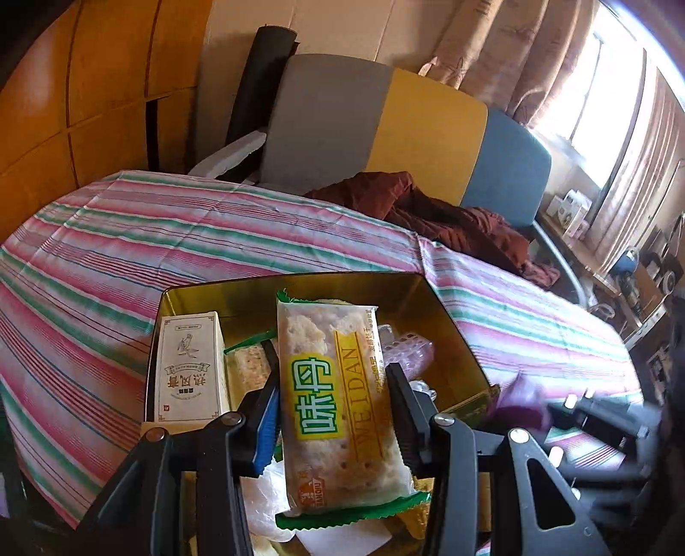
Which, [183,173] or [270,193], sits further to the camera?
[183,173]

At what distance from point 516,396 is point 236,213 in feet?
1.384

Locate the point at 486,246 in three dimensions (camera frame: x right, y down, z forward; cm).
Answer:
(34.0, -12.1, 52.2)

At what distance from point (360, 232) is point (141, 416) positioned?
382mm

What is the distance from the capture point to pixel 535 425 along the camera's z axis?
0.314ft

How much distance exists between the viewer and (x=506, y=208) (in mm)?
839

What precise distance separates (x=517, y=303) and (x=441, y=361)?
273mm

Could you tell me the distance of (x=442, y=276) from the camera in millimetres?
395

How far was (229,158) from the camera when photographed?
1.959 ft

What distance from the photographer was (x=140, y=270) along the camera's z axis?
10.63 inches

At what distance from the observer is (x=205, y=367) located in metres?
0.166

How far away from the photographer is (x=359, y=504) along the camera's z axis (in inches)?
2.99

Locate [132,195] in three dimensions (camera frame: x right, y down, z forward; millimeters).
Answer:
(-403, -205, 375)

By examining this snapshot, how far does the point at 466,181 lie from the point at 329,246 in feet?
2.431

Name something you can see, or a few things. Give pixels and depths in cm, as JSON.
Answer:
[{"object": "gold tin box", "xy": [296, 285], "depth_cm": 25.4}, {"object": "white carton", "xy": [191, 368], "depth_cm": 16.2}, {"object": "cracker packet", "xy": [336, 398], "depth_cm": 9.7}, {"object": "dark red garment", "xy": [433, 210], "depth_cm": 55.1}]

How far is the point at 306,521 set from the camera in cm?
6.9

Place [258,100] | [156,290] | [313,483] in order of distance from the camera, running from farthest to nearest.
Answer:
1. [258,100]
2. [156,290]
3. [313,483]

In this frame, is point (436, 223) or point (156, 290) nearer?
point (156, 290)
